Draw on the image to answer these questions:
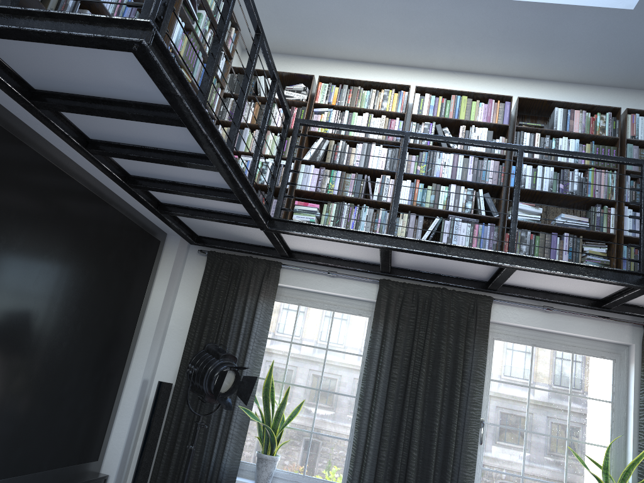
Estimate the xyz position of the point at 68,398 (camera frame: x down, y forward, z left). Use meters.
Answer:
(1.20, 3.73, 1.70)

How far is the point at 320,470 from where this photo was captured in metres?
4.53

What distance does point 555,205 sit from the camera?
190 inches

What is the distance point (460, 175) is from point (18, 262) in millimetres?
3376

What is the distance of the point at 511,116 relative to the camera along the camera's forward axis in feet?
16.8

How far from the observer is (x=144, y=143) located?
3127mm

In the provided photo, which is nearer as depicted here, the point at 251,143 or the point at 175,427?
the point at 175,427

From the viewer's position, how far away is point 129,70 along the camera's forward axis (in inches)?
92.5

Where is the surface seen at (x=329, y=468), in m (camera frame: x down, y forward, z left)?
(2.02, 4.53, -0.06)

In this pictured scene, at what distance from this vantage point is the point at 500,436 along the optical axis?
176 inches

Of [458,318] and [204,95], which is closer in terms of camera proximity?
[204,95]

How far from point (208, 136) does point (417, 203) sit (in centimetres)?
248

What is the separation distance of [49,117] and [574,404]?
4294mm

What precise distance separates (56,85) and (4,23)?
0.54 metres

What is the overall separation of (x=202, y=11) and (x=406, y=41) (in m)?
1.95

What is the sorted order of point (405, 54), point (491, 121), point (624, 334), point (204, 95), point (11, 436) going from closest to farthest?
point (204, 95) → point (11, 436) → point (624, 334) → point (491, 121) → point (405, 54)

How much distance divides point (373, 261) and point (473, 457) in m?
1.69

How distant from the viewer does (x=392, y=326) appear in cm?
458

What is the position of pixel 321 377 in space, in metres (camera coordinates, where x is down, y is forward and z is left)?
(1.35, 4.74, 0.00)

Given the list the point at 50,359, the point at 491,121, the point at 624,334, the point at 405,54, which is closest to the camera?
the point at 50,359

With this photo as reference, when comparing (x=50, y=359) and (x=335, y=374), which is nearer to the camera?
(x=50, y=359)

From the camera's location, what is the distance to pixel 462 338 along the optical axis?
4468mm

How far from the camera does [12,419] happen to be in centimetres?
320
